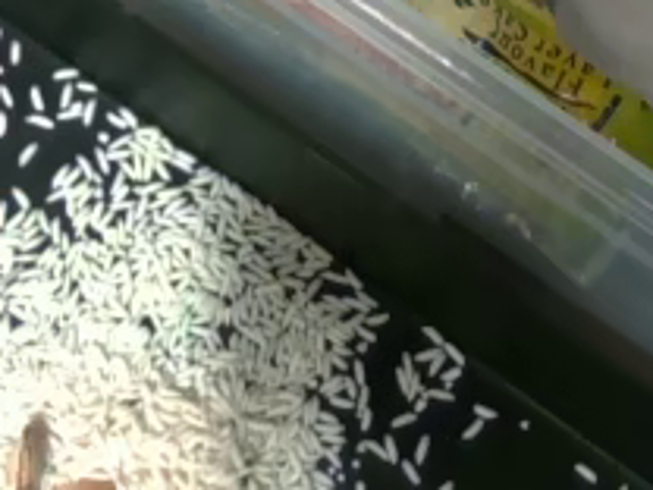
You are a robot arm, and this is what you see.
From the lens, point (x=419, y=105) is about 20.1 cm away.
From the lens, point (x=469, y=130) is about 19.3 cm away.
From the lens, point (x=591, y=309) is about 24.2 cm away.
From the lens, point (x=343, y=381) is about 24.4 cm away.
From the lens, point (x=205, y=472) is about 23.6 cm away.
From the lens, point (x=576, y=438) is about 24.7 cm away.
